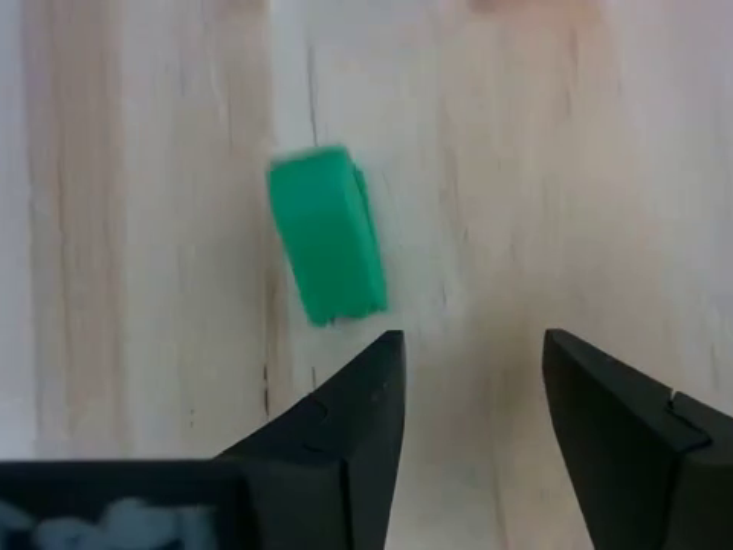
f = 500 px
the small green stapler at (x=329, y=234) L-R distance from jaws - left 34 mm
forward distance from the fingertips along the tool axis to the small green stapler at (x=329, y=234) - 9 mm
